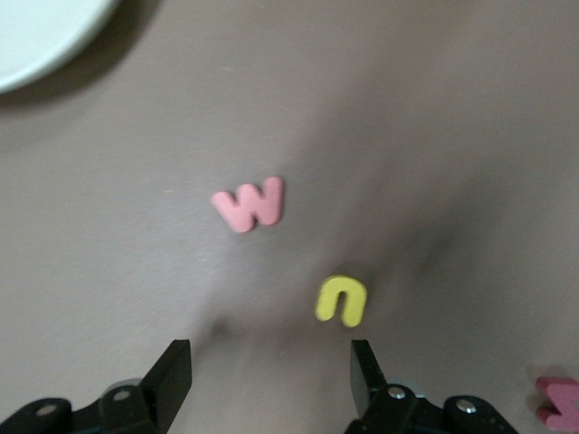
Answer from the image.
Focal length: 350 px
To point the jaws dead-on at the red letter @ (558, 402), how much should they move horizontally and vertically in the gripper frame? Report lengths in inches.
To center the red letter @ (558, 402) on the tool axis, the gripper moves 5.9 in to the right and 1.4 in down.

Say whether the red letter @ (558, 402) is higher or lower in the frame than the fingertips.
In the frame, the red letter @ (558, 402) appears lower than the fingertips.

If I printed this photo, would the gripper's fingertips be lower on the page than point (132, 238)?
Yes.

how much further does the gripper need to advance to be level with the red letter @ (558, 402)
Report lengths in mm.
The fingertips would draw even with the red letter @ (558, 402) after a forward move of 16 mm.

